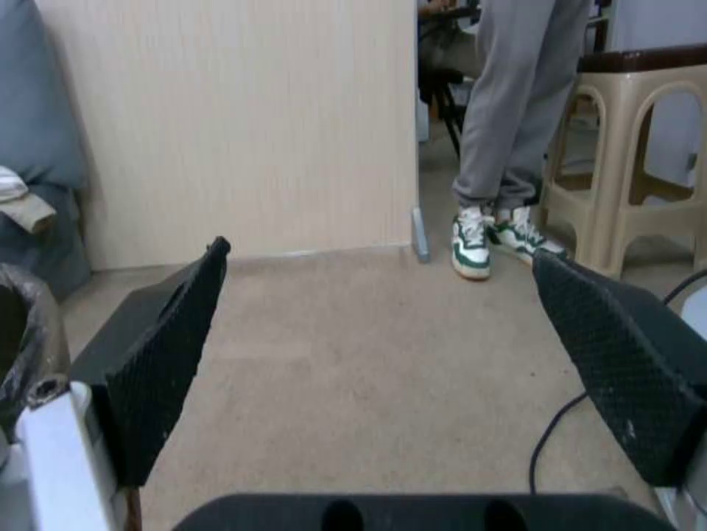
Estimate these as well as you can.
Could you tell me how far apart the spot at column 528, row 363 and the spot at column 230, row 212 really are? Round it. Spell it out.
Answer: Ninety-seven centimetres.
What is the true 3D distance from the spot at column 504, row 432 to the spot at column 448, row 73? Round it. Spell it out.
Answer: One hundred sixty centimetres.
Depth estimate for the spot at column 88, row 266, please. Round it. Spell it out.
Answer: One hundred twenty-six centimetres.
what depth is the spot at column 439, row 178 at
Round it. Spell it out.
Answer: One hundred eighty-nine centimetres.
What's the distance from my viewpoint to the spot at column 448, row 73? Round it. Spell it out.
Answer: One hundred eighty-six centimetres.
How far apart are the spot at column 88, row 266 and the spot at column 676, row 152 in real space, point to point? Round it. Spell it out.
Answer: Two hundred two centimetres.
